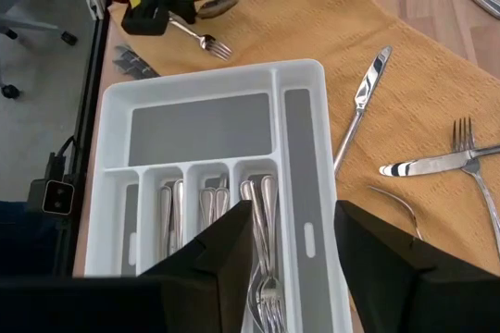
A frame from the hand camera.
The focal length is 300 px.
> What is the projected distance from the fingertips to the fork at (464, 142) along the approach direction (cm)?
26.7 cm.
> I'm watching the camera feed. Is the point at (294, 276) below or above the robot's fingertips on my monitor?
Below.
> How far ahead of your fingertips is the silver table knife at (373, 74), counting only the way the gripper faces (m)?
0.340 m.
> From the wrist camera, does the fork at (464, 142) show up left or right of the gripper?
Right.
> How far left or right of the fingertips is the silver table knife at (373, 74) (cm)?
Right by 13.7 cm.
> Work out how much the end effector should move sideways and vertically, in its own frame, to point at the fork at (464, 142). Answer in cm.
Right by 23.8 cm, down by 4.9 cm.
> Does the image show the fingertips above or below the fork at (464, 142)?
Below.
